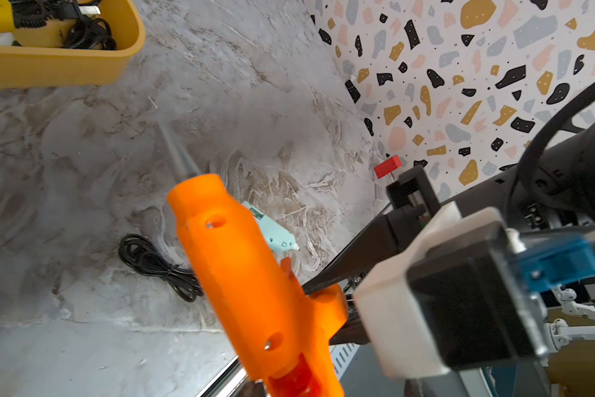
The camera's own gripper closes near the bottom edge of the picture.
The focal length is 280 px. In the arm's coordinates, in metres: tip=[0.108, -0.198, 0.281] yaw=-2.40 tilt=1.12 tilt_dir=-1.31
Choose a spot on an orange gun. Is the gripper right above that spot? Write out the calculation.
Orange gun: pixel (280, 325)
Going straight down, the gripper lands at: (316, 393)
Offset right in the image ≈ -0.018 m
Offset up in the image ≈ 0.019 m
Image right, in the arm's axes = (cos(yaw), sin(yaw)) = (cos(-2.40), sin(-2.40)) = (-0.737, -0.675)
Image up, in the arm's axes = (-sin(yaw), cos(yaw)) = (0.675, -0.737)
Move = offset right × image right + offset up × image up = -0.018 × (-0.737, -0.675) + 0.019 × (0.675, -0.737) = (0.026, -0.002) m
Goal = tip + move = (0.108, -0.198) + (0.026, -0.002) = (0.134, -0.200) m
Length of the move = √(0.026² + (-0.002)²) = 0.026 m
Lined up (within 0.02 m)? 0.026 ≥ 0.02, so no
